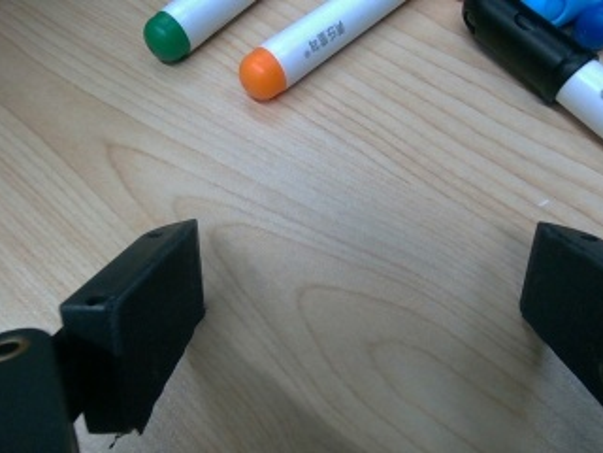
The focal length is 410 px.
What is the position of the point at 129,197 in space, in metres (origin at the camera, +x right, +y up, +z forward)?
(-0.049, 0.008, 0.120)

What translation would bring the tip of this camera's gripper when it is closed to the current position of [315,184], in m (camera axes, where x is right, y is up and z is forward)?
(-0.010, 0.019, 0.007)

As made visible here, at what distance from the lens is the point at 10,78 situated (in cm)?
14.4

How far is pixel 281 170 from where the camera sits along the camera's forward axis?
12.1 cm

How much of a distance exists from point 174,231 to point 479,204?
8.2 cm

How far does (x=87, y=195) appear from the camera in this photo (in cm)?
12.1

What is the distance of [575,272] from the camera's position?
0.233 feet

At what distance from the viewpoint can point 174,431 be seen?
3.58 inches

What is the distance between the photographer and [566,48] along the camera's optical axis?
0.386 feet

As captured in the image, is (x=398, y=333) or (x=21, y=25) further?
(x=21, y=25)

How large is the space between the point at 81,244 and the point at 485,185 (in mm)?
114

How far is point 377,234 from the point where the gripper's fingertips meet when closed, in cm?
0.8

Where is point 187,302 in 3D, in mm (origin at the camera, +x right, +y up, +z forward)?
(-23, -15, 83)

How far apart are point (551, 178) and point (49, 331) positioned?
0.141 meters

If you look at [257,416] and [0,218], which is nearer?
[257,416]

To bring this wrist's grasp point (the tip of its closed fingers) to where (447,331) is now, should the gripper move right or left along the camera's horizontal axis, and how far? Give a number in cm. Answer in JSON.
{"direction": "right", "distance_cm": 2.1}

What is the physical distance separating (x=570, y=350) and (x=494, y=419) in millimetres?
26

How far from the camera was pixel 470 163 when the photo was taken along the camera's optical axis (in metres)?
0.120

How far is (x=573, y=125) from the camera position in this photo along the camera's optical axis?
124 millimetres

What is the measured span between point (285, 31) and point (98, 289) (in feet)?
0.329

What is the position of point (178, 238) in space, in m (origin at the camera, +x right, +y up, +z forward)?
(-0.024, -0.002, 0.081)

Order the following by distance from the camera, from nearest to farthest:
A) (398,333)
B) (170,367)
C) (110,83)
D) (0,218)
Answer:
(170,367) → (398,333) → (0,218) → (110,83)

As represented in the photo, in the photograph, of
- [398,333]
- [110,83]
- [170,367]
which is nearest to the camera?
[170,367]

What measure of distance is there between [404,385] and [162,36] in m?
0.127

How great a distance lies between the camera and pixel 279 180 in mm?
120

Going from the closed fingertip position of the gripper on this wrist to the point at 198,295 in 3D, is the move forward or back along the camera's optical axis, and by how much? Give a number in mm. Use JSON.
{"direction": "back", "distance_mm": 19}
